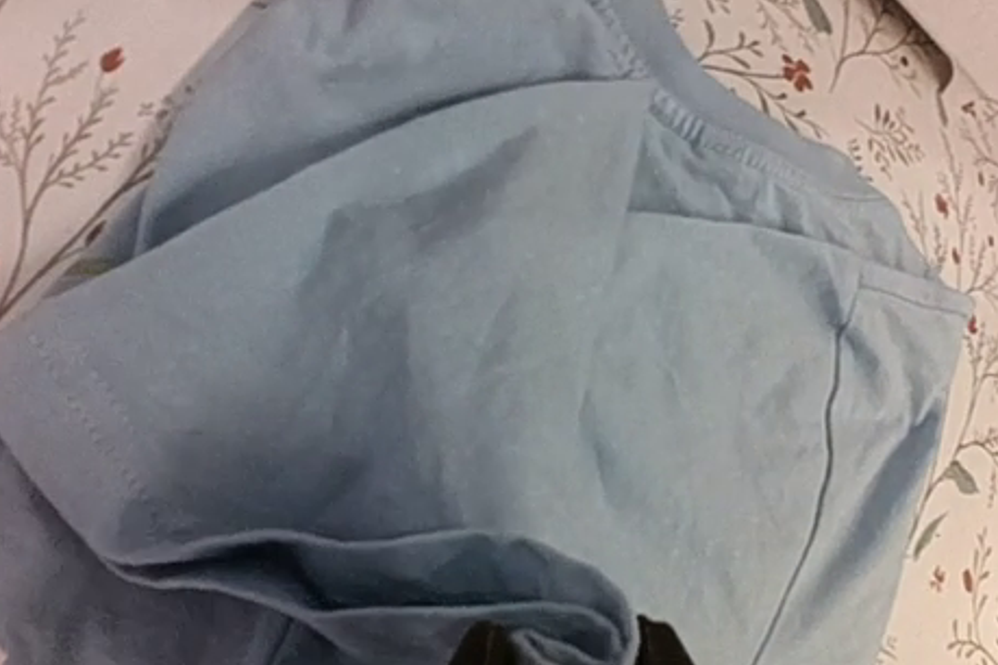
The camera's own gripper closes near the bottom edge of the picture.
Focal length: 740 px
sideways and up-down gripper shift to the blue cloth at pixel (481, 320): 20 millimetres to the left and 9 millimetres up
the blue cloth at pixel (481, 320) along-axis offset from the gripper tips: 79 millimetres
